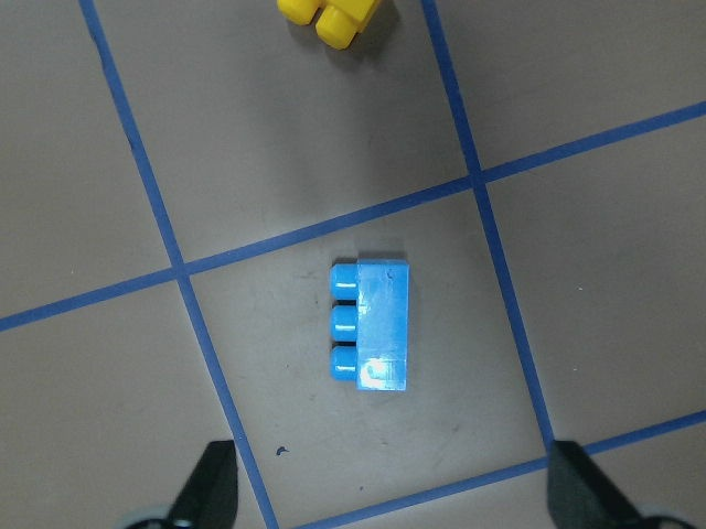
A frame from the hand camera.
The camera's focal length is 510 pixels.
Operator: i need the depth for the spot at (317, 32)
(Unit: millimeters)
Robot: It's about 356 millimeters away.
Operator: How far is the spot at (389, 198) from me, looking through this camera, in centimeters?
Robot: About 39.0 centimeters from the camera.
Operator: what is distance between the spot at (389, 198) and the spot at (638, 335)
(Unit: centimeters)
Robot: Just about 22.5 centimeters.
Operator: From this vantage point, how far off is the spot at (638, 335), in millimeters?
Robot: That's 404 millimeters.
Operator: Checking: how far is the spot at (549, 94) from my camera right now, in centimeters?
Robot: It's 37.9 centimeters away.
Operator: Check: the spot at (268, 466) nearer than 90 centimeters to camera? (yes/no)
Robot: yes
